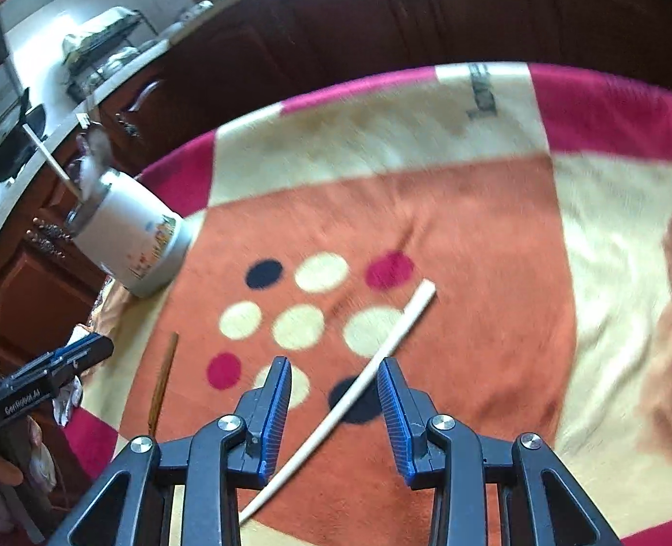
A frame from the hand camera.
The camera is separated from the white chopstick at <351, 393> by 6.1 in.
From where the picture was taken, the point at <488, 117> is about 7.6 in away.
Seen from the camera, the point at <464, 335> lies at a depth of 5.9 in.
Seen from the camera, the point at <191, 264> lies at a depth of 11.1 in.
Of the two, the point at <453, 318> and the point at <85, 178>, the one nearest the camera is the point at <453, 318>.
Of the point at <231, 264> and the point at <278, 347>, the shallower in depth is the point at <278, 347>.
